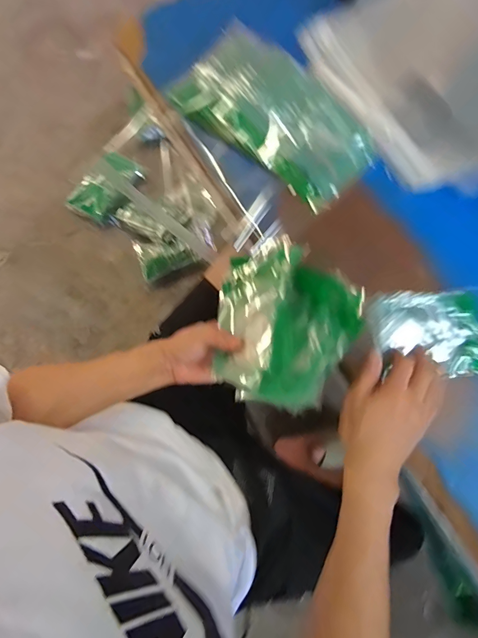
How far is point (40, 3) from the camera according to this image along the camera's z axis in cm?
143.1

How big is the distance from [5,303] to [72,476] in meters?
1.211

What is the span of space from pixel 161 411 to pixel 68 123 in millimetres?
1434

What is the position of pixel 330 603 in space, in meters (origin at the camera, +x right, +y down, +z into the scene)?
(0.091, 0.283, 0.347)

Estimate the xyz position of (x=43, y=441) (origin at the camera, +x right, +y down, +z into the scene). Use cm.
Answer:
(-16.7, 10.5, 29.9)

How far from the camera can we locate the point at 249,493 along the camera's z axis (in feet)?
1.707

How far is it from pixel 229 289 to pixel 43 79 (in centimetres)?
159.0

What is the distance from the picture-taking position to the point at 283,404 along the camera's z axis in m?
0.358

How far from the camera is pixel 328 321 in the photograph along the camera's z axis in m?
0.370

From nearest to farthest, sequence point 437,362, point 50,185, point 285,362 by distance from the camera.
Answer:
point 285,362, point 437,362, point 50,185

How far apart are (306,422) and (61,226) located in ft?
3.674

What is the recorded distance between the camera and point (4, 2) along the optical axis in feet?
4.708

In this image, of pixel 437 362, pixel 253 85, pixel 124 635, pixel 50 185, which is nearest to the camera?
pixel 124 635

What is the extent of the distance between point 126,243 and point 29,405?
0.906 metres

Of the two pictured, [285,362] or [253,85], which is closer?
[285,362]

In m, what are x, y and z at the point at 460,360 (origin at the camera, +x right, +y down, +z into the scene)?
(0.277, 0.052, 0.438)

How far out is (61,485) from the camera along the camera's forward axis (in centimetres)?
27.6

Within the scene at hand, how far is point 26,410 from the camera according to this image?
0.423m

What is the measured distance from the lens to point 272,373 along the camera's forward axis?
0.375m

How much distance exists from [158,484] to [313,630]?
0.211m

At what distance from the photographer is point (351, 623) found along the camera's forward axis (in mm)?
330

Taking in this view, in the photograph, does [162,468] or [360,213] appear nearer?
[162,468]

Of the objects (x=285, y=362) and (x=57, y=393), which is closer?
(x=285, y=362)
